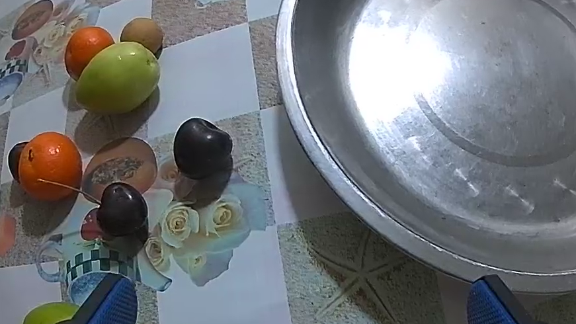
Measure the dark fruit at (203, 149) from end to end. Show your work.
True span ≈ 2.8 cm
Edges: (203, 119), (203, 178)
Span in the image = 178 − 119 = 59 px
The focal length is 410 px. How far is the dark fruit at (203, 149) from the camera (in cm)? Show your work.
Depth = focal length × true span / span in the image = 410 × 2.8 / 59 = 19.5 cm
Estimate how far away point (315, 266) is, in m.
0.179
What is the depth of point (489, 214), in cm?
17.0
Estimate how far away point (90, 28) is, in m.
0.224
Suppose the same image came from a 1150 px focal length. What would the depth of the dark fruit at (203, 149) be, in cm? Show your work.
Depth = focal length × true span / span in the image = 1150 × 2.8 / 59 = 54.6 cm
